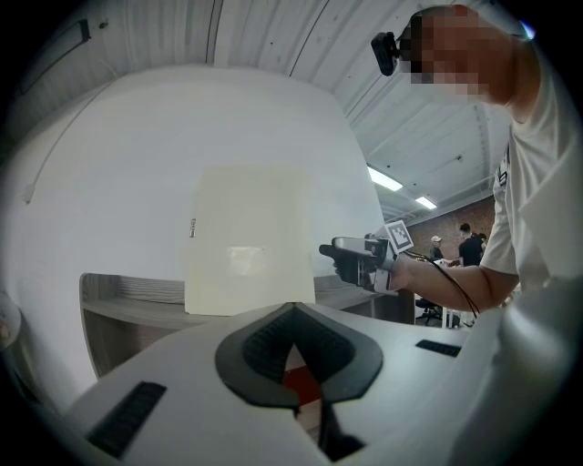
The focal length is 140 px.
- The spot at pixel <368, 199> is further than the spot at pixel <297, 253> by how much? Roughly is fine.
- 33cm
- Next, the distance between the spot at pixel <315, 238> and the spot at pixel <368, 199>. Roughly is fine.
- 38cm
- Is the spot at pixel <420, 227> less than 710cm out from the lens?
- Yes
- Tell me how much more distant the spot at pixel <315, 238> is than the spot at pixel <200, 244>. Roughly is fine.
- 21cm
- Between the spot at pixel <187, 302> and the spot at pixel <420, 227>, how far is it? Roughly is fine.
- 633cm
- Which is closest to the camera between the spot at pixel <187, 302> and the spot at pixel <358, 177>?
- The spot at pixel <187, 302>
- What's the spatial distance between the spot at pixel <358, 177> and the spot at pixel <297, 253>? Roughly is fine.
- 58cm
